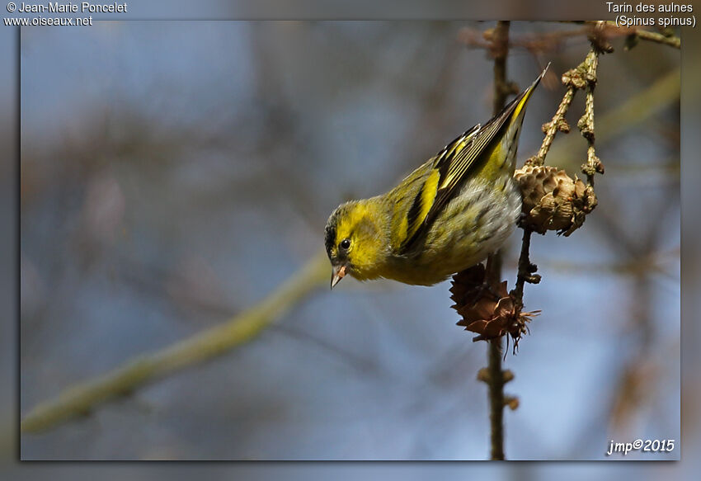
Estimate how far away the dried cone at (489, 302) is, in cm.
352.5
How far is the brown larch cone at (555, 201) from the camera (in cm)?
352.1
